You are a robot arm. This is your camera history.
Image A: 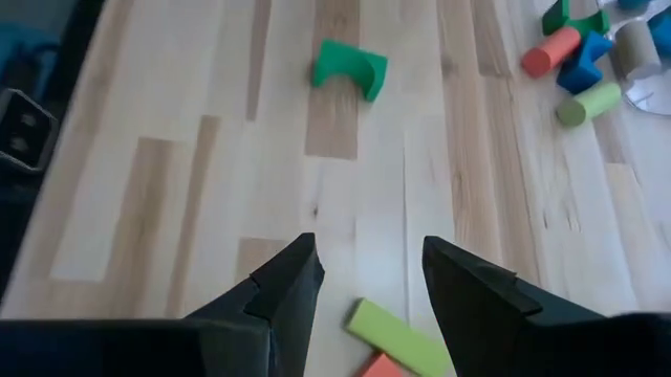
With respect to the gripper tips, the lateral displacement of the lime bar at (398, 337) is 0.03 meters to the right.
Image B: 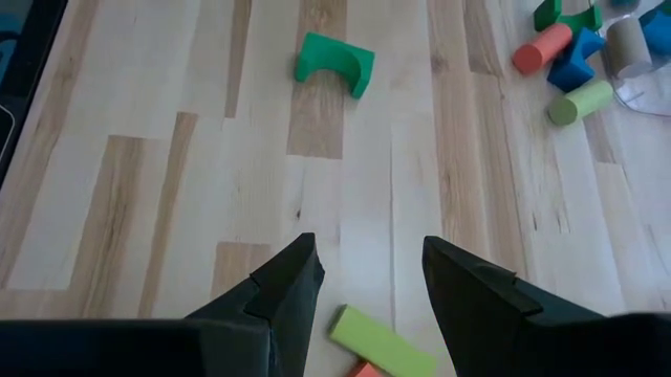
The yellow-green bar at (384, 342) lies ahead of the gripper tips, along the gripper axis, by 0.09 meters.
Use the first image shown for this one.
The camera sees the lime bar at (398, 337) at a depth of 0.24 meters.
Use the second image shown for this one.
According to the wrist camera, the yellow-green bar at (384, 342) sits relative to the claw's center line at 0.12 meters down.
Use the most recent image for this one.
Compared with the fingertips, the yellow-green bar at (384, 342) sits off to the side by 0.02 meters to the right.
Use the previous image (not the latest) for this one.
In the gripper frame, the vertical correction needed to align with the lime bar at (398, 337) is 0.13 meters down.
